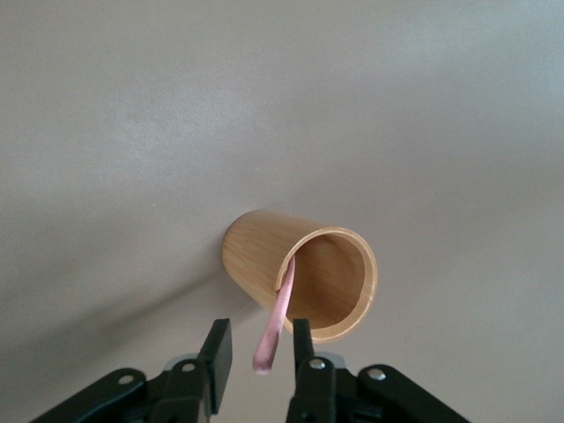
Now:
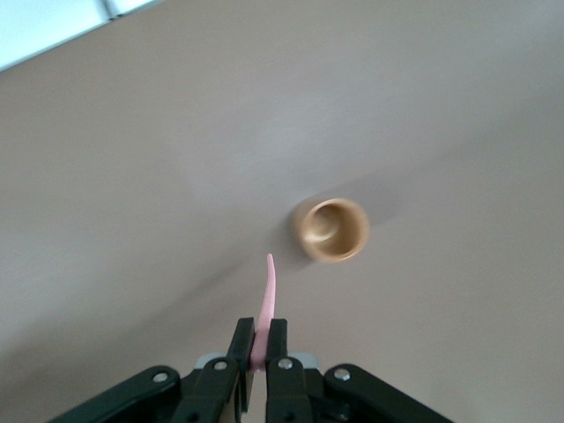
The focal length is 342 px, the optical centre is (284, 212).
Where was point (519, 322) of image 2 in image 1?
[475, 374]
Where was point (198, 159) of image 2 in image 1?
[33, 128]
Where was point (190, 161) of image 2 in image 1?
[12, 131]
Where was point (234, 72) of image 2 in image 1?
out of view
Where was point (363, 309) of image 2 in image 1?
hidden
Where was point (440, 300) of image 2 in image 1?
[404, 358]
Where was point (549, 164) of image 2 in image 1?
[515, 190]
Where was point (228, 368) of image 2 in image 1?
on the gripper
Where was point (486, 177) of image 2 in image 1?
[462, 201]
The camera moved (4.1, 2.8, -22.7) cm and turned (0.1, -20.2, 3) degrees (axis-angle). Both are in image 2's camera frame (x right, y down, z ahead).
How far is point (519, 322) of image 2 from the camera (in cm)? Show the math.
Match in image 1: (475, 374)
Lens distortion: small
With the camera's turn undone = (475, 374) rotated by (-0.1, 20.2, -3) degrees = (696, 414)
Disparity in x = 696 - 519 = 177 px
Pixels from centre = 696 - 284 = 412 px
Depth = (focal length × move right - pixels from centre × move ahead) / disparity = (342 × 4.1 - 412 × (-22.7)) / 177 = (1402.2 - (-9352.4)) / 177 = 10754.6 / 177 = 60.8 cm
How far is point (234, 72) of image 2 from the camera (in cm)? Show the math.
Match in image 1: out of view, so can't triangulate
Depth ≈ 52.4 cm
